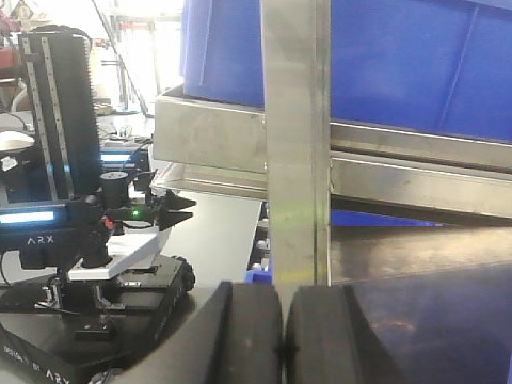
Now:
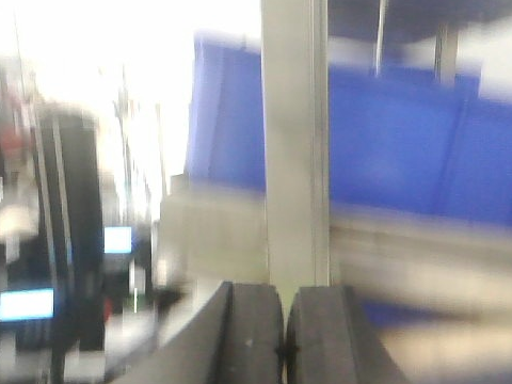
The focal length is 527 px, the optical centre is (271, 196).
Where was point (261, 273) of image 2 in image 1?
[260, 183]
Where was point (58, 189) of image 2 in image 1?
[51, 104]
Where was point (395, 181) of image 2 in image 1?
[399, 87]
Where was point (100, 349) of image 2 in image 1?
[104, 264]
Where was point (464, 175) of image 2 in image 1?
[472, 79]
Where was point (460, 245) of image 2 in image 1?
[464, 152]
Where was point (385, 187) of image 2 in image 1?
[389, 93]
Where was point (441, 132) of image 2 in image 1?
[450, 33]
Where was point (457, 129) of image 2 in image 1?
[467, 29]
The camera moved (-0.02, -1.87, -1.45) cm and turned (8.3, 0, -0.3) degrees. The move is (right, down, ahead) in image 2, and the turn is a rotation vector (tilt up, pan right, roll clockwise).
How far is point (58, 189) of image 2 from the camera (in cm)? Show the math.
Match in image 1: (51, 104)
Lens distortion: small
Corrected for the turn = (51, 104) rotated by (-8.3, 0, 0.3) degrees = (55, 180)
Shift in y = 180 - 189 = -9 px, too small to triangulate
Depth by eye ≈ 121.3 cm
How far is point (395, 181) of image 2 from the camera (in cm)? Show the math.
Match in image 1: (399, 87)
Lens distortion: small
Corrected for the turn = (399, 87) rotated by (-8.3, 0, 0.3) degrees = (397, 165)
Shift in y = 165 - 181 = -16 px
Pixels from centre = 165 - 196 = -31 px
Depth = (focal length * move down - pixels from centre * move ahead) / shift = (527 * (-1.87) - (-31) * (-1.45)) / (-16) = (-985.49 - 44.95) / (-16) = -1030.44 / (-16) = 64.4 cm
